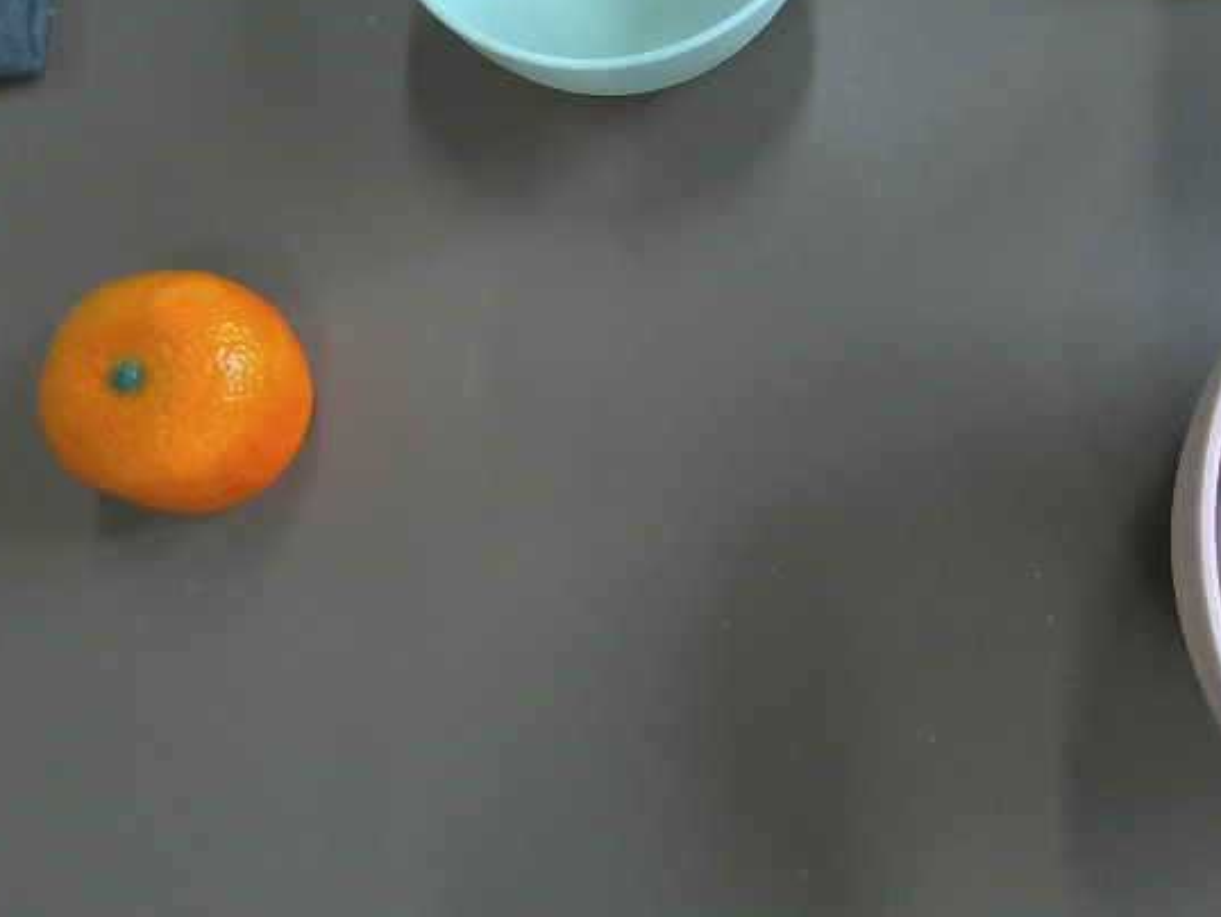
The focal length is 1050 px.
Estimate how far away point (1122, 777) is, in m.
0.30
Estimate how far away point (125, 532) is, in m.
0.34
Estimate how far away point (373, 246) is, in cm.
34.6
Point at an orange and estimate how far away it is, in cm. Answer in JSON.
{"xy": [178, 393], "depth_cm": 28.6}
